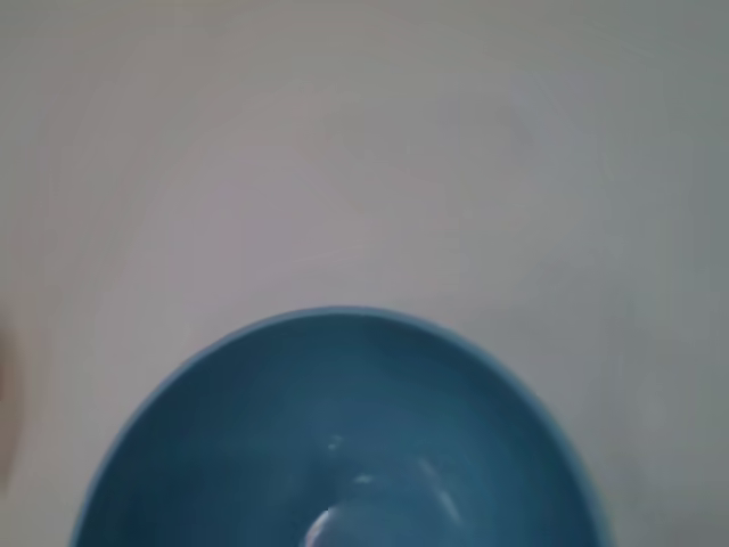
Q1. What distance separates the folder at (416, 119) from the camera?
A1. I'd need a view that shows the folder, and this one doesn't.

Q2. Please tell me the depth of the bowl at (343, 433) as seen from the camera.
A2. Approximately 24.6 cm

Q3. Depth estimate for the spot at pixel (27, 228), please.
A3. Approximately 36.6 cm

Q4. Measure the straight-line distance from the spot at pixel (452, 128) to the spot at pixel (124, 316).
A4. Approximately 17.6 cm

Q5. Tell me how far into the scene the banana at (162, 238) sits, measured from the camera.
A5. I can't see the banana here.

